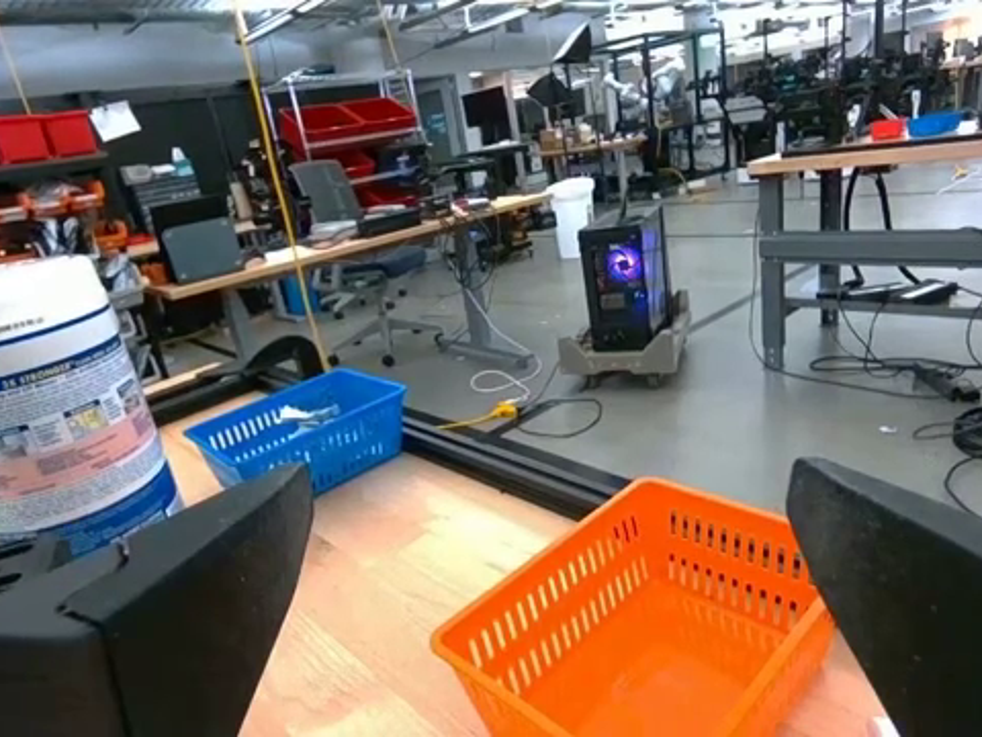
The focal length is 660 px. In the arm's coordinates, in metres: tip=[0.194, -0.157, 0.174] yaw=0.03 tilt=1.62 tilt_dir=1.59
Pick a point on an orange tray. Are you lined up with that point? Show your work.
Orange tray: at (651, 633)
Going straight down, the gripper lands: below the image
Gap right in the image ~ 0.041 m
Gap up in the image ~ 0.168 m
Image right, in the arm's axes = (cos(yaw), sin(yaw)) = (cos(0.03), sin(0.03)) = (1.000, 0.030)
Image up, in the arm's axes = (-sin(yaw), cos(yaw)) = (-0.030, 1.000)
Move = gap right * image right + gap up * image up = 0.041 * (1.000, 0.030) + 0.168 * (-0.030, 1.000) = (0.036, 0.169) m
New position = tip + move = (0.194, -0.157) + (0.036, 0.169) = (0.230, 0.012) m
Distance to move = sqrt(0.036**2 + 0.169**2) = 0.173 m
Lined up (within 0.02 m)? 0.173 >= 0.02, so no
